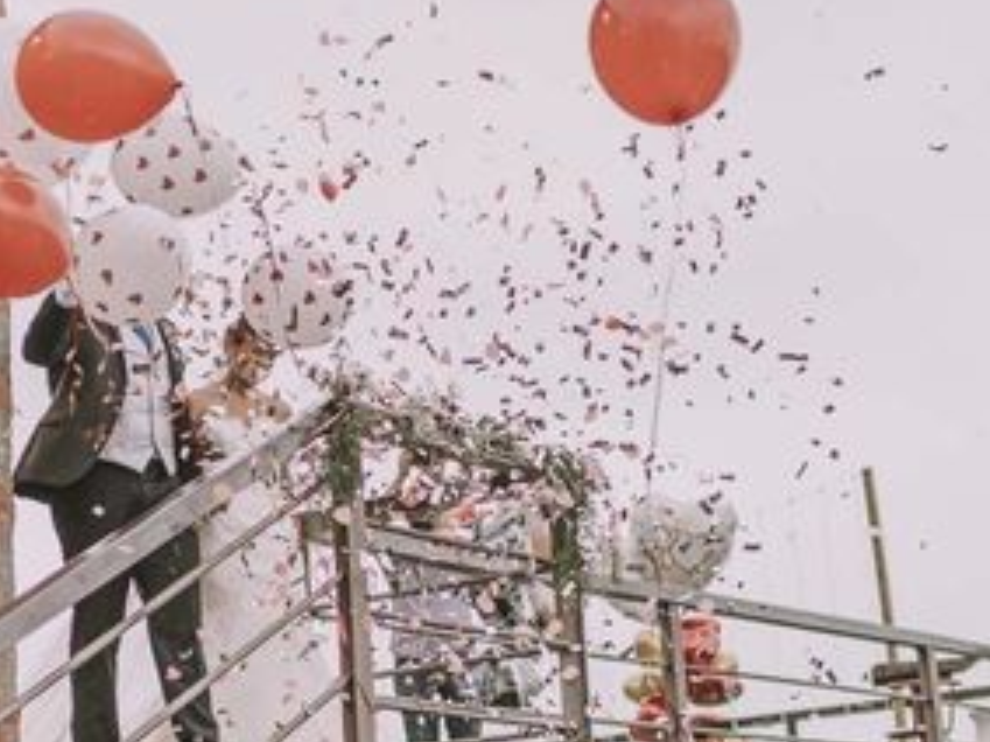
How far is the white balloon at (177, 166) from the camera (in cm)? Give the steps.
Edge pixels: (130, 201), (225, 136)
Actual span ≈ 28.5 cm
Span in the image = √((225 − 130)² + (201 − 136)²) = 115 px
Focal length ≈ 2320 px
Depth = focal length × actual span / span in the image = 2320 × 28.5 / 115 = 575.0 cm
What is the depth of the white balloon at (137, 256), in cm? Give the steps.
Edge pixels: (126, 202), (126, 325)
Actual span ≈ 29.3 cm
Span in the image = 325 − 202 = 123 px
Depth = focal length × actual span / span in the image = 2320 × 29.3 / 123 = 552.7 cm
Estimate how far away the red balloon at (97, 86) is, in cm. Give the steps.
Edge pixels: (14, 79), (180, 79)
Actual span ≈ 35.9 cm
Span in the image = 180 − 14 = 166 px
Depth = focal length × actual span / span in the image = 2320 × 35.9 / 166 = 501.7 cm
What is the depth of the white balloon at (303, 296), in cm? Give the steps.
Edge pixels: (240, 296), (352, 296)
Actual span ≈ 29.7 cm
Span in the image = 352 − 240 = 112 px
Depth = focal length × actual span / span in the image = 2320 × 29.7 / 112 = 615.2 cm
